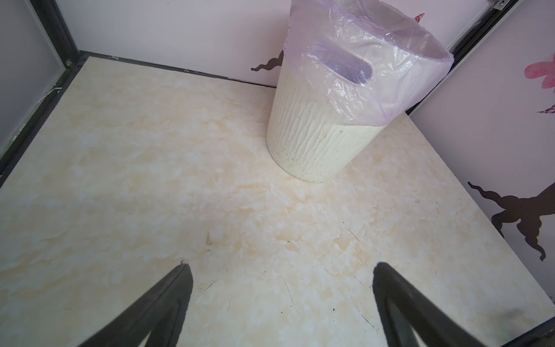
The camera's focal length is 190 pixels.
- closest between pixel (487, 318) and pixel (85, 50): pixel (487, 318)
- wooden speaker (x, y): not in frame
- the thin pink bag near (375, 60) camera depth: 23.5 centimeters
